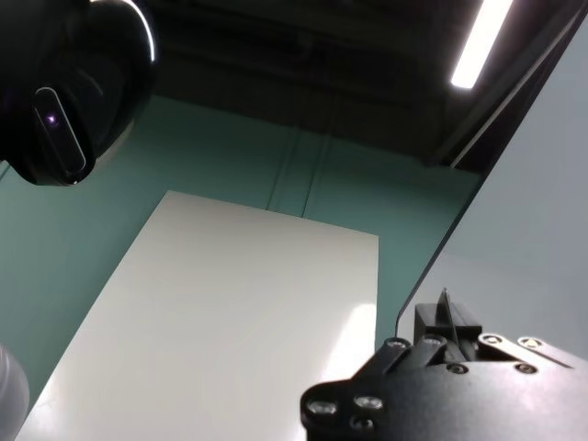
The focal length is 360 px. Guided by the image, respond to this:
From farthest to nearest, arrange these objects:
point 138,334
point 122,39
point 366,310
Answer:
point 366,310, point 138,334, point 122,39

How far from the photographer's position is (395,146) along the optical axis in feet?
5.935

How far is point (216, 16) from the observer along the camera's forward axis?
1772 mm

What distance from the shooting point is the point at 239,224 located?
4.364 ft

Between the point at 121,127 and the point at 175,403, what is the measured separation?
824 millimetres

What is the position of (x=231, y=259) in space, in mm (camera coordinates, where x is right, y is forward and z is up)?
(-210, 1231, -125)

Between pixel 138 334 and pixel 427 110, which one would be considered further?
pixel 427 110

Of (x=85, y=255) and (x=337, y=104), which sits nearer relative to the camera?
(x=85, y=255)

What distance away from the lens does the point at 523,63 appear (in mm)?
1478

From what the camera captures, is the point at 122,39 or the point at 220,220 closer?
the point at 122,39

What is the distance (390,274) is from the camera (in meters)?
1.395

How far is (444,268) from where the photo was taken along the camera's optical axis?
582mm

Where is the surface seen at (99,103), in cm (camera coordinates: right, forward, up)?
(-16.7, 30.8, 10.2)

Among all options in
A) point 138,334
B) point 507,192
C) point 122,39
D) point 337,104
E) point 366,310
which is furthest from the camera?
point 337,104

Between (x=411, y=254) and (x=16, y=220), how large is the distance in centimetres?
149.2

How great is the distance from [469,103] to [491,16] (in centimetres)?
51.9

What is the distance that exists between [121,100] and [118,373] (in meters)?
0.862

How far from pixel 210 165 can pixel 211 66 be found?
71.4cm

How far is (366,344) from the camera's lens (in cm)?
111.6

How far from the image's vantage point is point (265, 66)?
1863 mm

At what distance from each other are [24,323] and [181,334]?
0.520 m

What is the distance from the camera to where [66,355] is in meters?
0.962

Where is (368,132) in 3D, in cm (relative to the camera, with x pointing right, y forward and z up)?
(37.9, 183.7, 45.5)
